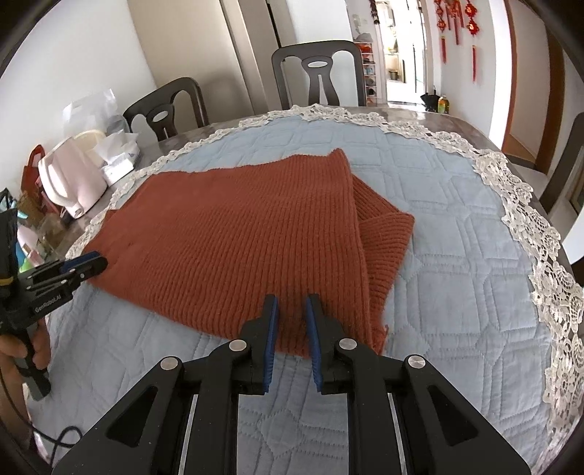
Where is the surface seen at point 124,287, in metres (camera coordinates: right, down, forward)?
(-0.155, 0.039, 0.167)

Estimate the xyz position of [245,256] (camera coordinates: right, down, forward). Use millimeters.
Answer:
(-31, 8, 153)

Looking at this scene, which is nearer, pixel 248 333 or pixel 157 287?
pixel 248 333

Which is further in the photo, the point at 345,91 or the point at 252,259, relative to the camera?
the point at 345,91

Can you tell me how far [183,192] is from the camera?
0.250 m

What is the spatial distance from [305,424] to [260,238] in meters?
0.125

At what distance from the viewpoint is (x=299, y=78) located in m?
0.846

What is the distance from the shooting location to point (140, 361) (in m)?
0.131

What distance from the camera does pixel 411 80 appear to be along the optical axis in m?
2.726

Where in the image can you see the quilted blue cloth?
[456, 263]

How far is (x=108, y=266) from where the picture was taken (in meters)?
0.189

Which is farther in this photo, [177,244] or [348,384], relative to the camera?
[177,244]

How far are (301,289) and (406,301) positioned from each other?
0.223 feet

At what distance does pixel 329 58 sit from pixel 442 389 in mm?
1100

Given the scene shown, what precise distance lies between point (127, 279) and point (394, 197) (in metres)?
0.259

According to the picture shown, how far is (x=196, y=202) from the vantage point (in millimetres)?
221

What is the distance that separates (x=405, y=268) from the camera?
141 millimetres

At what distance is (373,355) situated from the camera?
69 millimetres
